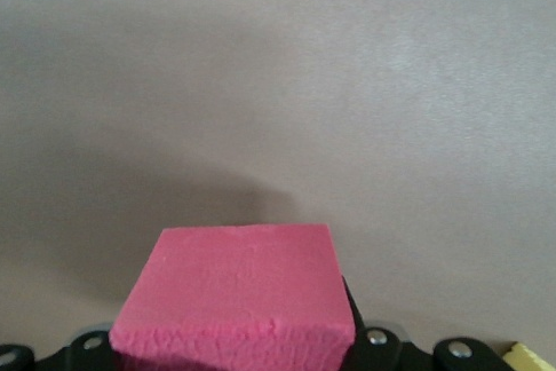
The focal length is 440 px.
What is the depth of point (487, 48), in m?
0.192
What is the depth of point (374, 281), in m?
0.211
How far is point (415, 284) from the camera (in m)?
0.211
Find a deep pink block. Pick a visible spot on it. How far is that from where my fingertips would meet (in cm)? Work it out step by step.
Where the fingertips would meet: at (245, 292), depth ≈ 16.4 cm
Deep pink block: at (235, 317), depth ≈ 10.8 cm
Forward = object depth − fingertip depth = 10.8 − 16.4 = -5.6 cm
Right of the fingertips ≈ 0.1 cm
Down from the fingertips ≈ -1.4 cm
Distance = √(forward² + right² + down²) = √((-5.6)² + 0.1² + (-1.4)²) = 5.8 cm
